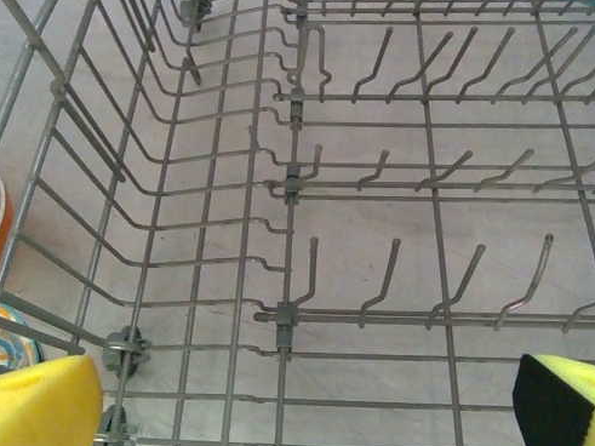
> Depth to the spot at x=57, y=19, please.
It's roughly 50.6 cm from the lens.
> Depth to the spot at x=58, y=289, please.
It's roughly 37.2 cm from the lens.
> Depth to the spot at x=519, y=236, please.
It's roughly 37.4 cm from the lens.
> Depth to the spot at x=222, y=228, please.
It's roughly 38.8 cm from the lens.
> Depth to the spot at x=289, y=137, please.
It's roughly 42.3 cm from the lens.
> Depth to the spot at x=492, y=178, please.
It's roughly 39.2 cm from the lens.
